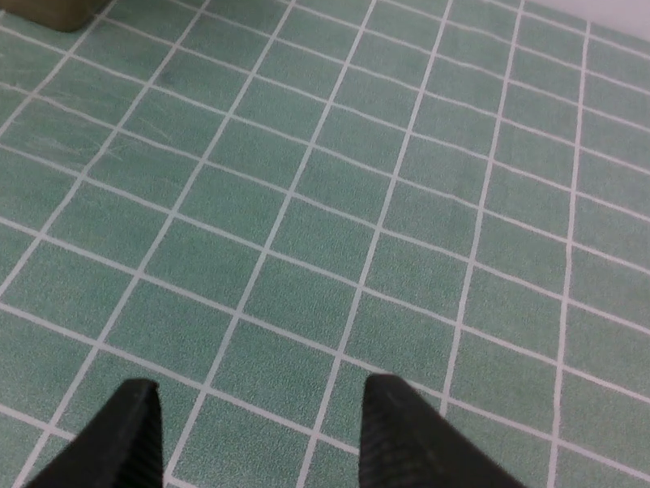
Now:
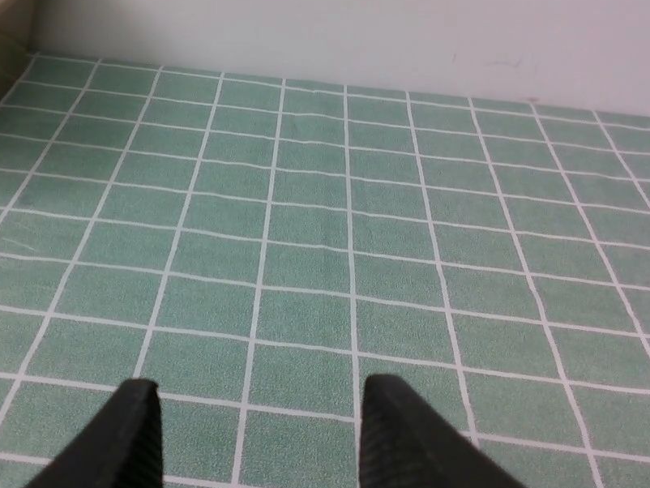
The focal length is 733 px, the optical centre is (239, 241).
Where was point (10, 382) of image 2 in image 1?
[129, 277]
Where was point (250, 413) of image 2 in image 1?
[343, 363]
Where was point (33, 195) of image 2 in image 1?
[175, 74]
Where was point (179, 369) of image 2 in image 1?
[285, 302]
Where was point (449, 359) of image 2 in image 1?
[552, 354]
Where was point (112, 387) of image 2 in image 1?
[220, 305]
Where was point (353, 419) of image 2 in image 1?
[441, 395]
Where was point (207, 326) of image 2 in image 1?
[319, 261]
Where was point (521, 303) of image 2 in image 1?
[643, 308]
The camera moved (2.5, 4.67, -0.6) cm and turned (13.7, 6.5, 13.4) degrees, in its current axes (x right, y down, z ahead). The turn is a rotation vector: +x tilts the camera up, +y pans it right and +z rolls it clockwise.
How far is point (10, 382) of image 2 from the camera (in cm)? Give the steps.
Same point in image 1: (129, 277)
Lens distortion: small
Without the rotation = (129, 277) rotated by (-13.7, -6.5, -13.4) degrees = (69, 497)
Disparity in y = 497 − 382 = 115 px
Pixels from centre = 497 − 241 = 256 px
Depth = (focal length × move down − pixels from centre × move ahead) / disparity = (733 × 4.67 − 256 × (-0.6)) / 115 = (3423.11 − (-153.6)) / 115 = 3576.71 / 115 = 31.1 cm
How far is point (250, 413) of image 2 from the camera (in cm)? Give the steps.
Same point in image 1: (343, 363)
Lens distortion: small
Without the rotation = (343, 363) rotated by (-13.7, -6.5, -13.4) degrees = (312, 530)
Disparity in y = 530 − 413 = 117 px
Pixels from centre = 530 − 241 = 289 px
Depth = (focal length × move down − pixels from centre × move ahead) / disparity = (733 × 4.67 − 289 × (-0.6)) / 117 = (3423.11 − (-173.4)) / 117 = 3596.51 / 117 = 30.7 cm
